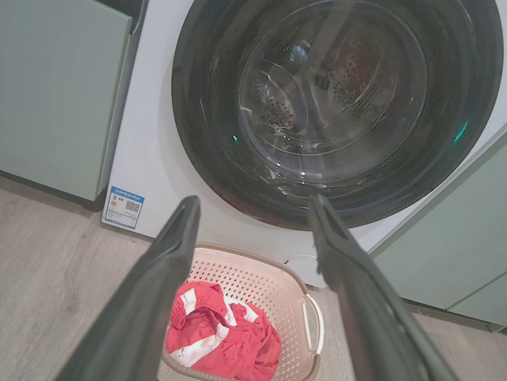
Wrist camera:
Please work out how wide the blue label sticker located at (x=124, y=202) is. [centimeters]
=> 7.1 centimeters
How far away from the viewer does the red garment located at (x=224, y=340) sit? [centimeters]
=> 48.2 centimeters
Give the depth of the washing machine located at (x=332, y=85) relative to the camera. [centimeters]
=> 46.3 centimeters
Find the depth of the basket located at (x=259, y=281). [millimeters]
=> 625 millimeters
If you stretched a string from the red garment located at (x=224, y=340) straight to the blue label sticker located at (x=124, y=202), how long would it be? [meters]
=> 0.342 meters
